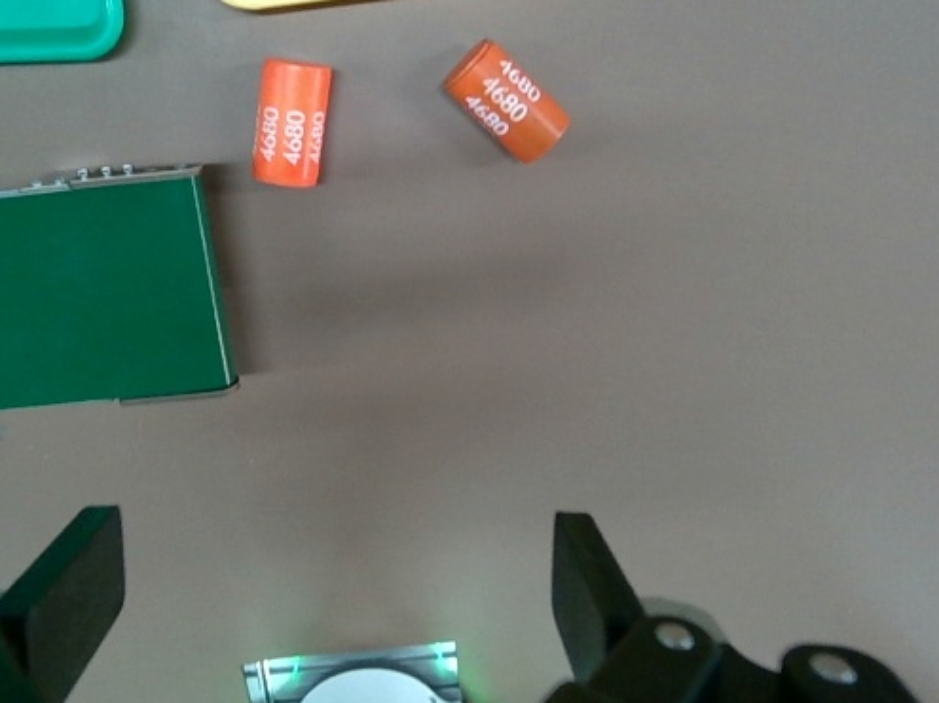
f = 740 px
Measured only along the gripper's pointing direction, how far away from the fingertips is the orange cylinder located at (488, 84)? about 33.6 centimetres
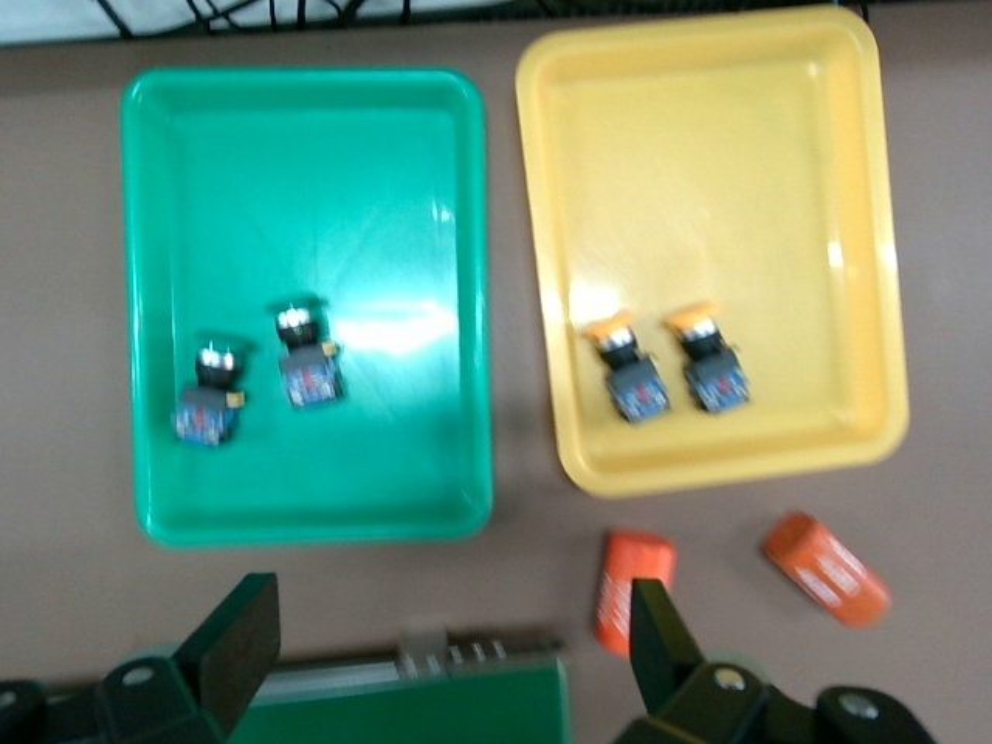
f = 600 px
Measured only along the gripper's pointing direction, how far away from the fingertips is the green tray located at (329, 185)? about 30.3 centimetres
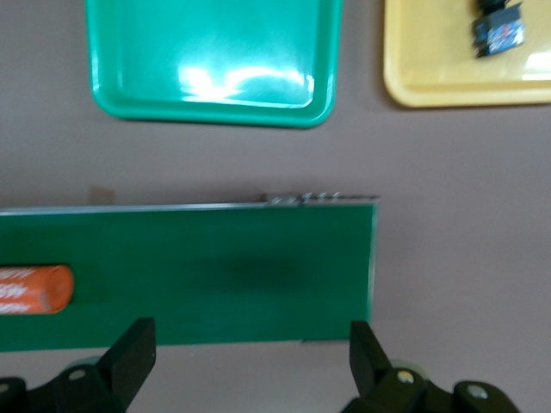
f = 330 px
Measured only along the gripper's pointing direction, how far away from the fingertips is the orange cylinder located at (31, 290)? about 13.3 centimetres
